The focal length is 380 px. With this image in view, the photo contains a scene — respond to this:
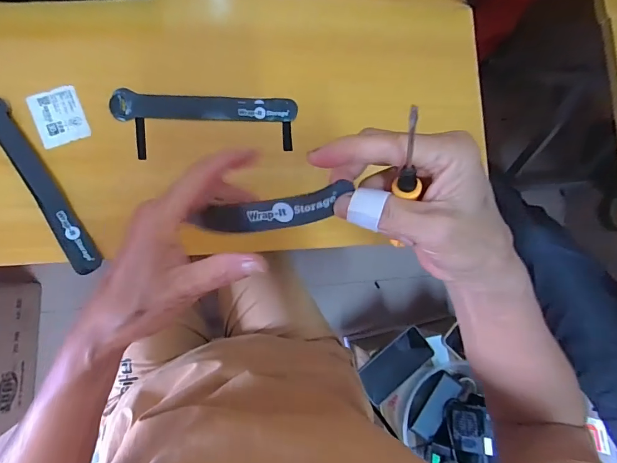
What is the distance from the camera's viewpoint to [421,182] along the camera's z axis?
8.83 inches

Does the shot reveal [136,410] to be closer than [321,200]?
No

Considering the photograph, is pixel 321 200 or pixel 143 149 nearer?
pixel 321 200

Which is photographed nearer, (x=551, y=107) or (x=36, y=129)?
(x=36, y=129)

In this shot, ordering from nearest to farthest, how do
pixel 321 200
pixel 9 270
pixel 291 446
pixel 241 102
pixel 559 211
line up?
pixel 321 200 < pixel 291 446 < pixel 241 102 < pixel 9 270 < pixel 559 211

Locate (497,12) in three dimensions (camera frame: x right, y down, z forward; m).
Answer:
(0.378, -0.444, 0.831)

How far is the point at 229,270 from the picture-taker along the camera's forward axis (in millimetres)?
210

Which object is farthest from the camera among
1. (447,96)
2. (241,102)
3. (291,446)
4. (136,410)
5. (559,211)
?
(559,211)

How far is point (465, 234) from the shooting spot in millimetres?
214

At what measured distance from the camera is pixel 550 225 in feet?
2.340

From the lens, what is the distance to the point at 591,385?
69.5cm

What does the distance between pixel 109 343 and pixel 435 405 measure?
0.689m

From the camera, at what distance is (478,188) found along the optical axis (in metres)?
0.215

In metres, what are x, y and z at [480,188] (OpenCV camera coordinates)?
(0.091, -0.023, 0.216)

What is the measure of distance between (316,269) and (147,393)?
629 millimetres

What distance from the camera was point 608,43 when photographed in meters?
0.572

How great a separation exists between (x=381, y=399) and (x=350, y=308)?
0.245m

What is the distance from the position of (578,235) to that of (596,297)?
18.63 inches

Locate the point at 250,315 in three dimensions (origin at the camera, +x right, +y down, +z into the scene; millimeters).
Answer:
(-81, 113, 506)

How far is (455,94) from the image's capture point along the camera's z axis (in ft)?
1.662

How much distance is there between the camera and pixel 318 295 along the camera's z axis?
3.260ft

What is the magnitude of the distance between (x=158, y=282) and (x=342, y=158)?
0.124 metres

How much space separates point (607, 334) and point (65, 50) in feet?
2.973
